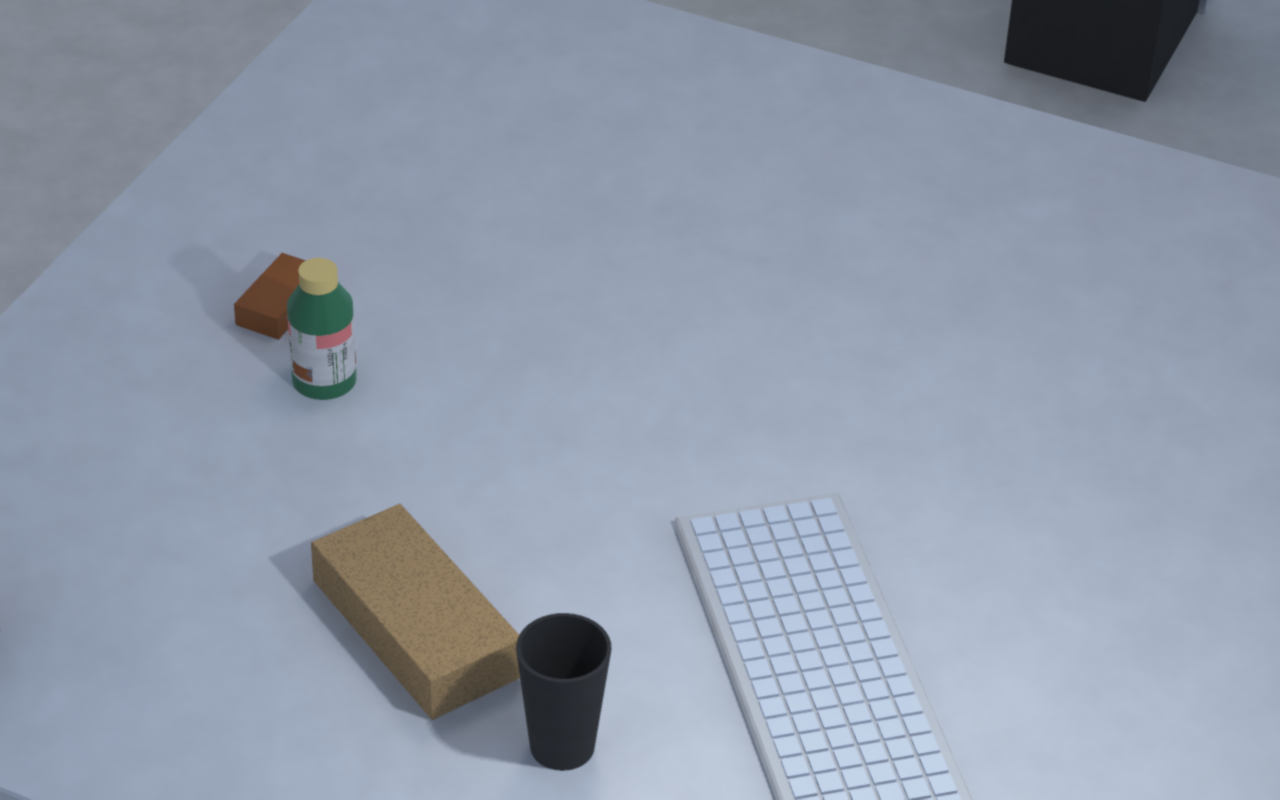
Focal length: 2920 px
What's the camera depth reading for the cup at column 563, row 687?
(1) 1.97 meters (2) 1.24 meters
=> (1) 1.97 meters
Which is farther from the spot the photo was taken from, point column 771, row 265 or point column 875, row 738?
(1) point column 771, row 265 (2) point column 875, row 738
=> (1) point column 771, row 265
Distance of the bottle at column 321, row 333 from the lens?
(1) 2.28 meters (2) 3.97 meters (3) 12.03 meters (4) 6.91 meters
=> (1) 2.28 meters
